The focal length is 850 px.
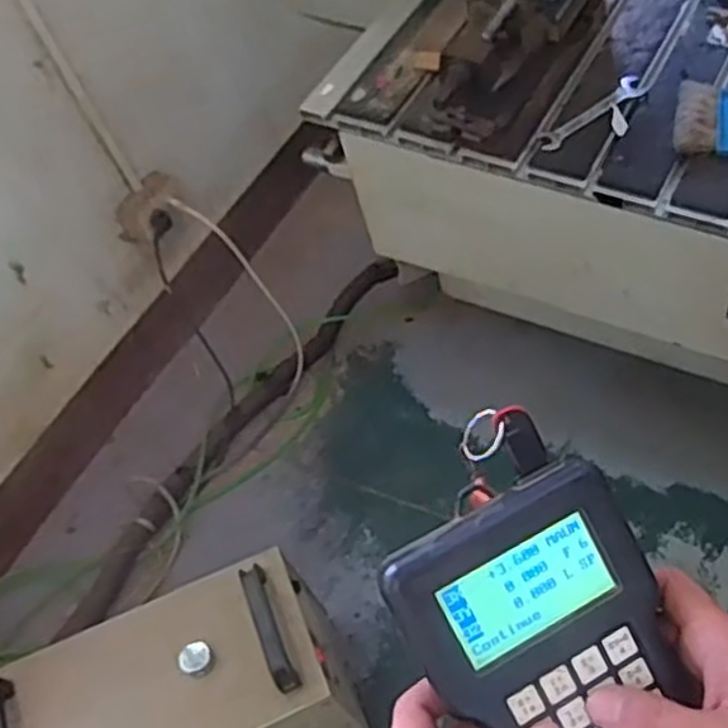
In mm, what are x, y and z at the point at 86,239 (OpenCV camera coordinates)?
(-492, -222, 1803)

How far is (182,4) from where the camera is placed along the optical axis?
1831 mm

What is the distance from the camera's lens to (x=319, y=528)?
69.71 inches

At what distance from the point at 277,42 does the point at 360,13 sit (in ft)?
2.01

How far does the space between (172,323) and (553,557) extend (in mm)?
1779

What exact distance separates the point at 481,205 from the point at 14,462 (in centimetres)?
109.1

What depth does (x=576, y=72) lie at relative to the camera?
4.120ft

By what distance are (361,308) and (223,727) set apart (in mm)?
1005

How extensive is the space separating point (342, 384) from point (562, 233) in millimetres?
897

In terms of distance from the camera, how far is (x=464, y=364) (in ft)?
6.19

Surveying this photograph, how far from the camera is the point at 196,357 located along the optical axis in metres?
2.10

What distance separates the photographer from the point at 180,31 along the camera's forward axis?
1.85 metres

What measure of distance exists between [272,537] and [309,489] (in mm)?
121

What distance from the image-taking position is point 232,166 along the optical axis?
2126 millimetres

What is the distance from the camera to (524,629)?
0.35m

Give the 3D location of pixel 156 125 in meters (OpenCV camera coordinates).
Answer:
(-0.378, -0.460, 1.882)

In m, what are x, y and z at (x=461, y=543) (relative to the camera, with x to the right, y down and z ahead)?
(0.043, 0.076, 0.347)

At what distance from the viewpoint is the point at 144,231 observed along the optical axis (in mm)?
1855
